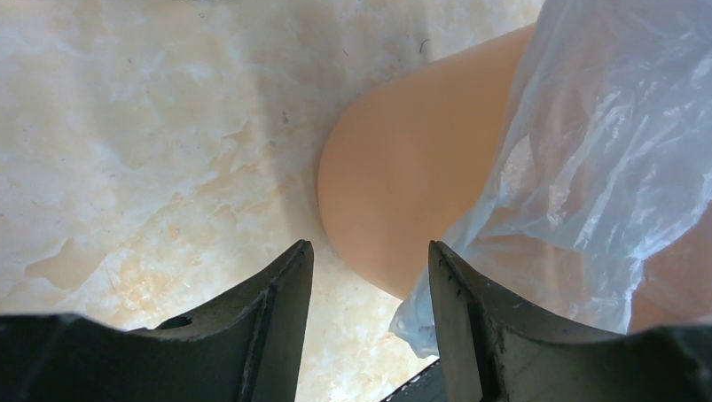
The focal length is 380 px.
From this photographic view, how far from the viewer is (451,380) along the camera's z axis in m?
0.11

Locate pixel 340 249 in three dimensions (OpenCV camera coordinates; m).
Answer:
(-0.013, 0.042, 0.338)

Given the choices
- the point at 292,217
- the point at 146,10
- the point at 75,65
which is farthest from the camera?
the point at 292,217

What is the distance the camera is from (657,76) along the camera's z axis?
109 millimetres

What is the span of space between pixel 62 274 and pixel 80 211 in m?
0.04

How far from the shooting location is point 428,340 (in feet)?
0.55

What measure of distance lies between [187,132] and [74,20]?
95mm

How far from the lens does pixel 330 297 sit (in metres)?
0.37

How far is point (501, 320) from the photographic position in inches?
2.88

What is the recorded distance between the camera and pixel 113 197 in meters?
0.27

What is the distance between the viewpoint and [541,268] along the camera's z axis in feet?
0.41

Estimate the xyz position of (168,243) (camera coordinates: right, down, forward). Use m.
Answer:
(-0.140, 0.032, 0.290)

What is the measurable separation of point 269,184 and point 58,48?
0.16 metres

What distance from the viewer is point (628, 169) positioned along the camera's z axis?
0.11 metres

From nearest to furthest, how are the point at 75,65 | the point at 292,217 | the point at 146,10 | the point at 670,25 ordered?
the point at 670,25, the point at 75,65, the point at 146,10, the point at 292,217

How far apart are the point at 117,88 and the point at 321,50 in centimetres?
16.8

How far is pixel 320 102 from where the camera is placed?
1.160 ft

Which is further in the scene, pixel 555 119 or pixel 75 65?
pixel 75 65

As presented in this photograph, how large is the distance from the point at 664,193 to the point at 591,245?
0.03m

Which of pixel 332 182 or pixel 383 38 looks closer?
pixel 332 182

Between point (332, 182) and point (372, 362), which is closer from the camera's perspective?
point (332, 182)

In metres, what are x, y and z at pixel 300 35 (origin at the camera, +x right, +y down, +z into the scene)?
(-0.049, -0.146, 0.339)

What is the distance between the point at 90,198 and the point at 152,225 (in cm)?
4.1
